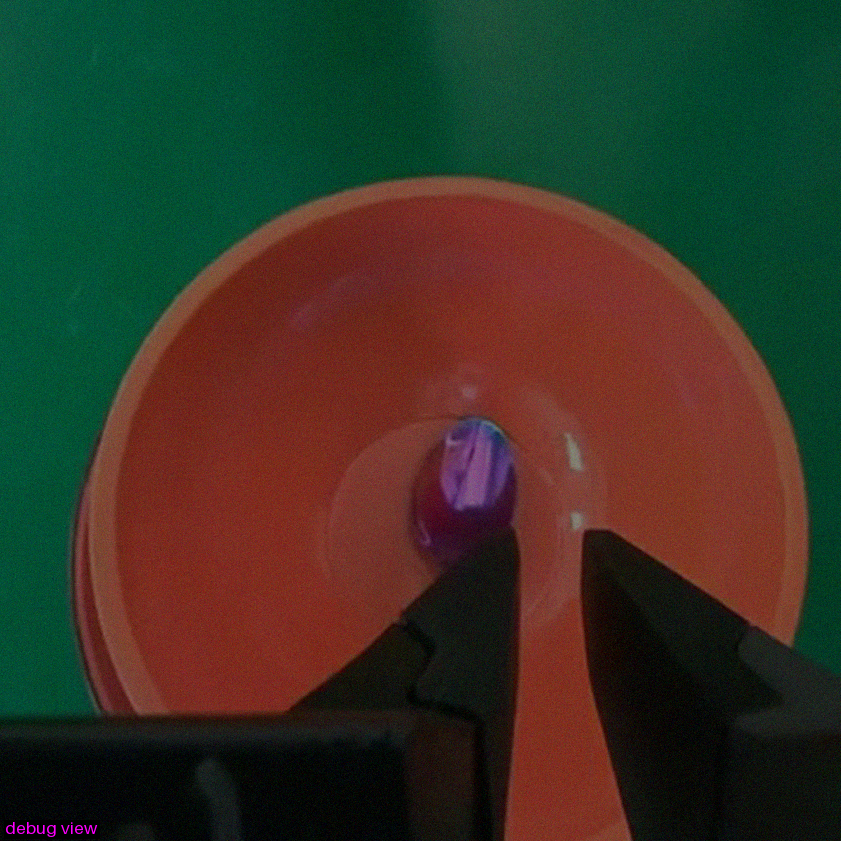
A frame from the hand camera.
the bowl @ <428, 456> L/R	Left
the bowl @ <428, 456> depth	34.8 centimeters
